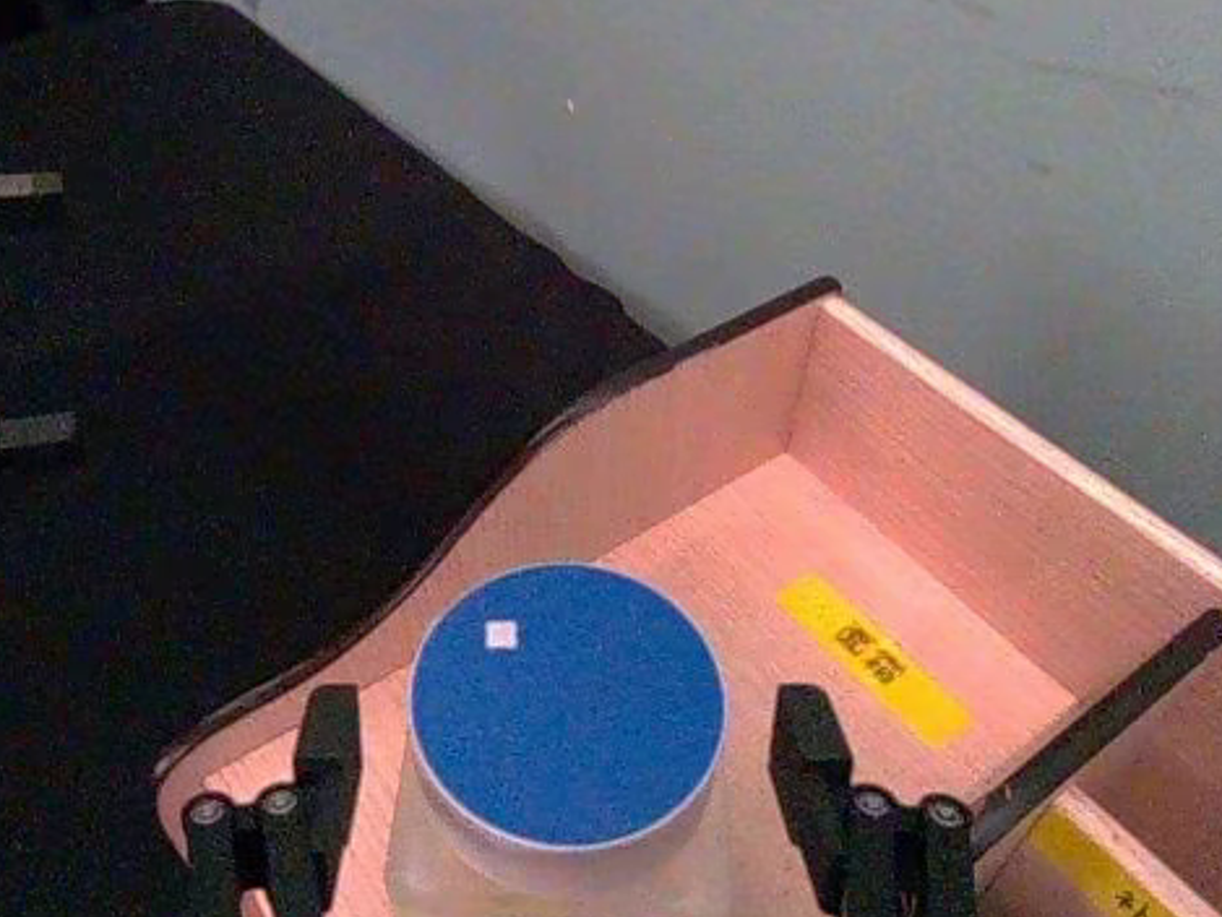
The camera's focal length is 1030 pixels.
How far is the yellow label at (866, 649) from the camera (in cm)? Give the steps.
True span: about 4.9 cm
Edge pixels: (795, 582), (956, 735)
Apparent span = sqrt((956 - 795)^2 + (735 - 582)^2) = 222 px
Depth = focal length * true span / apparent span = 1030 * 4.9 / 222 = 22.7 cm
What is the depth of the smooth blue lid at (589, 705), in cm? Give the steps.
True span: about 4.5 cm
Edge pixels: (410, 705), (723, 705)
Apparent span = 723 - 410 = 313 px
Depth = focal length * true span / apparent span = 1030 * 4.5 / 313 = 14.8 cm
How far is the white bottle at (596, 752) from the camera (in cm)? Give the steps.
True span: about 4.4 cm
Edge pixels: (407, 757), (719, 749)
Apparent span = sqrt((719 - 407)^2 + (757 - 749)^2) = 312 px
Depth = focal length * true span / apparent span = 1030 * 4.4 / 312 = 14.5 cm
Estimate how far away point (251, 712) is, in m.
0.218
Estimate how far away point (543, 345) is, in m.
0.451
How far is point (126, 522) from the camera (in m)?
0.385
